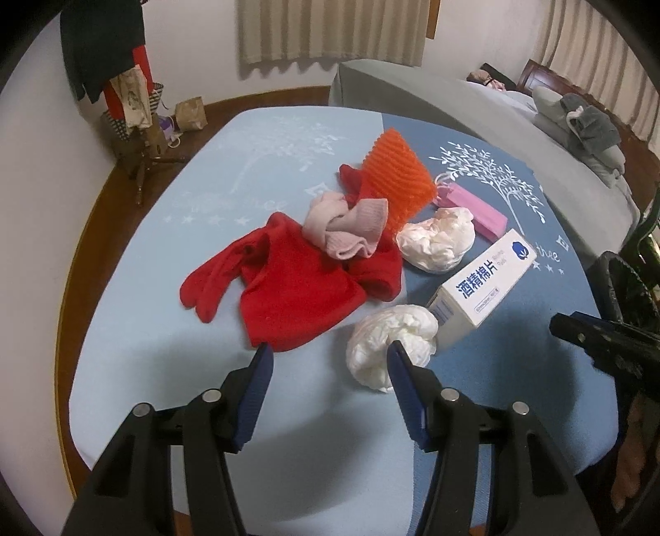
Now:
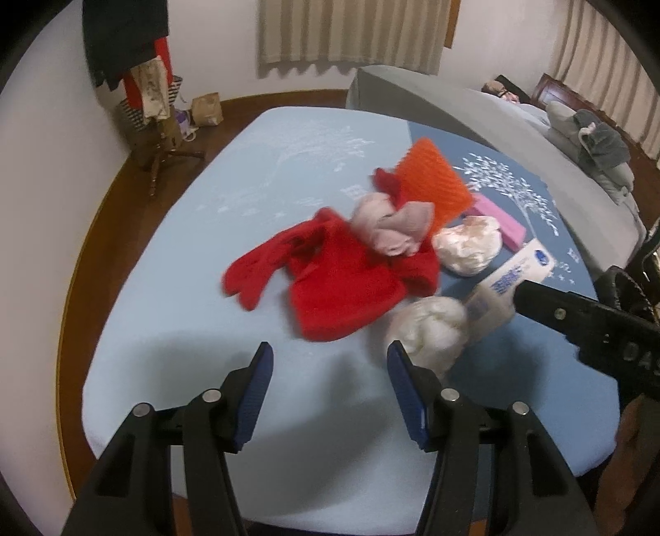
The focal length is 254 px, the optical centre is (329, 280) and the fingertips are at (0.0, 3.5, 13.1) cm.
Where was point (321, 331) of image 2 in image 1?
[276, 341]
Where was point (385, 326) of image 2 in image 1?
[345, 333]
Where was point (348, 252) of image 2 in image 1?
[301, 257]
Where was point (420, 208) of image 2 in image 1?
[374, 206]
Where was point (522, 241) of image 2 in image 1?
[501, 231]
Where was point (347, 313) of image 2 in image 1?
[303, 321]
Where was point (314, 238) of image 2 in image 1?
[262, 247]
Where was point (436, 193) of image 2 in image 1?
[399, 186]
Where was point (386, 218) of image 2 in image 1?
[337, 219]
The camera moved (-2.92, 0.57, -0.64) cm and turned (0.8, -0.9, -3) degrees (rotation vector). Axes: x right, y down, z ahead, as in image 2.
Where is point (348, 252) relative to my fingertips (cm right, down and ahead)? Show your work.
Same point in image 1: (301, 257)
Lens distortion: small
With the camera's turn undone = (301, 257) rotated by (-0.8, 0.9, 3) degrees = (306, 259)
Disparity in x = 306 − 348 = -42 px
Pixels from centre = 306 − 329 = -23 px
Depth = (focal length × move right − pixels from centre × move ahead) / disparity = (254 × (-2.92) − (-23) × (-0.64)) / (-42) = (-741.68 − 14.72) / (-42) = -756.4 / (-42) = 18.0 cm
Right of the camera = (x − centre x) × depth / focal length = (348 − 329) × 18.0 / 254 = 1.3 cm
Down from the camera = (y − centre y) × depth / focal length = (252 − 280) × 18.0 / 254 = -2.0 cm
From the fingertips = (right, down, depth) − fingertips = (1.3, -2.0, 18.0) − (0.0, 3.5, 13.1) = (1.3, -5.5, 4.9) cm
Is that point where the fingertips would close? no
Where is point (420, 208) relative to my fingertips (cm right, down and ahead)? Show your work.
Same point in image 1: (374, 206)
Lens distortion: too large to triangulate
Depth ≈ 16.2 cm
Right of the camera ≈ 6.3 cm
Down from the camera ≈ -5.0 cm
From the fingertips = (right, down, depth) − fingertips = (6.3, -5.0, 16.2) − (0.0, 3.5, 13.1) = (6.3, -8.5, 3.1) cm
Is that point where the fingertips would close? no
